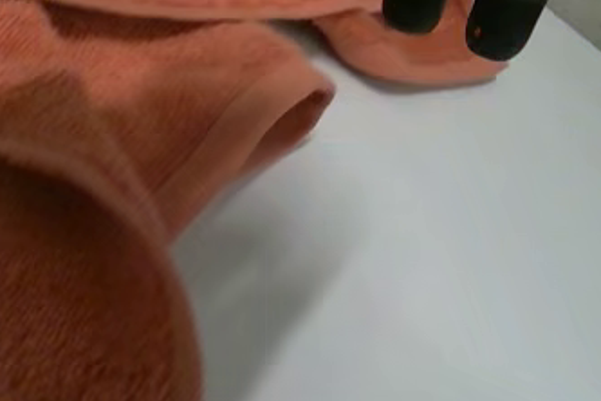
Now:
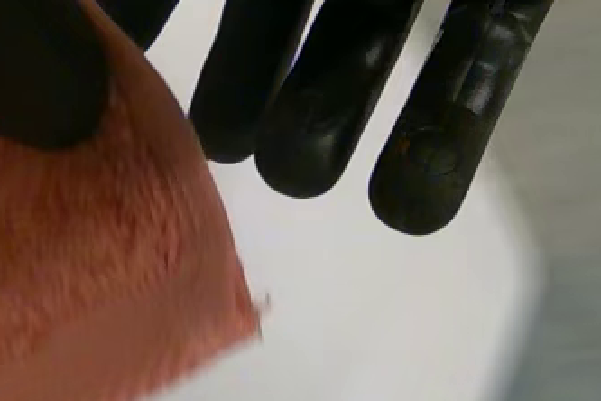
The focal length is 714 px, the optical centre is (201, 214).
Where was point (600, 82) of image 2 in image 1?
out of view
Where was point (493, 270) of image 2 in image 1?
out of view
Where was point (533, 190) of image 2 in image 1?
out of view
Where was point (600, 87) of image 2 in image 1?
out of view
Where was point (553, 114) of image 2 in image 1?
out of view
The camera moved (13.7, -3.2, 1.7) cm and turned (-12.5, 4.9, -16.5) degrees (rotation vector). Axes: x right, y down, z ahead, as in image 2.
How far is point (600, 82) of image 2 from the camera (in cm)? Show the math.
Same point in image 1: out of view, so can't triangulate
Depth ≈ 59.5 cm
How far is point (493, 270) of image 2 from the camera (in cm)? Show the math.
Same point in image 1: out of view, so can't triangulate
Depth ≈ 54.9 cm
